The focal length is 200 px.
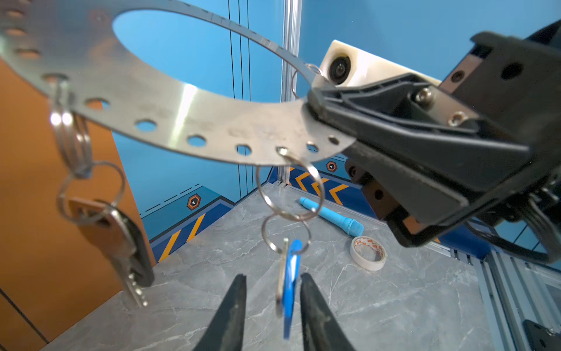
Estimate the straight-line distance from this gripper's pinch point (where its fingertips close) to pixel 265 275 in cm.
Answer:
44.9

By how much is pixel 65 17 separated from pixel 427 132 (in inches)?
5.22

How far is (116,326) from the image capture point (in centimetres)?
39.6

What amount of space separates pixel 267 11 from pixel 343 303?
778mm

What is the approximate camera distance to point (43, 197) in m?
0.315

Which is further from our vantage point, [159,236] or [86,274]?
[159,236]

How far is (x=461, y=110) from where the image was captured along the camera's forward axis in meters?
0.089

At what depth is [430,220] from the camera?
0.095m

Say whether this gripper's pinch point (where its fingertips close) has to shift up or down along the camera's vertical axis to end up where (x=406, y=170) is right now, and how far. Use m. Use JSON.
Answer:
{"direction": "up", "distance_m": 0.051}

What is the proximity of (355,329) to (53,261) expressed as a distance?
579mm

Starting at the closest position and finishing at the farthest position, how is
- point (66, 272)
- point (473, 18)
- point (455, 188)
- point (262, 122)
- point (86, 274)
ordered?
point (262, 122)
point (455, 188)
point (66, 272)
point (86, 274)
point (473, 18)

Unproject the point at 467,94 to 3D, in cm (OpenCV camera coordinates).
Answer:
(10.2, -3.8, 10.4)

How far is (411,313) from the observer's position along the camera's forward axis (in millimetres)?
433

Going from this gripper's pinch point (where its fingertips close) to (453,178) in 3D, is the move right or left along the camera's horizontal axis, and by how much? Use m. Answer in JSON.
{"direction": "right", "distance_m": 0.073}

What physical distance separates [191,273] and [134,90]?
1.776ft

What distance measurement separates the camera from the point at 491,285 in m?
0.506

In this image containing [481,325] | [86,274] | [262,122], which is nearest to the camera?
[262,122]

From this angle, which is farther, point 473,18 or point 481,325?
point 473,18

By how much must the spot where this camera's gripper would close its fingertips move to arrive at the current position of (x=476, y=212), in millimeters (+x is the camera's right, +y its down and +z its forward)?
(98, -32, 1)

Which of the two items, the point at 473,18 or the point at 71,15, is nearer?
the point at 71,15

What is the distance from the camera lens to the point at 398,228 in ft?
0.421

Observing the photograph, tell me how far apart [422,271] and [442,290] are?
0.173ft

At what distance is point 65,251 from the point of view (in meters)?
0.355

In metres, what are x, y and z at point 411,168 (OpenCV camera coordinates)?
(0.058, -0.001, 0.082)

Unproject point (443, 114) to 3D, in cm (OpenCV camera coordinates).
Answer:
(8.2, -2.6, 9.4)

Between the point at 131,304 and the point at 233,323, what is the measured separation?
0.522 meters

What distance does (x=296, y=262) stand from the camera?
9.6cm
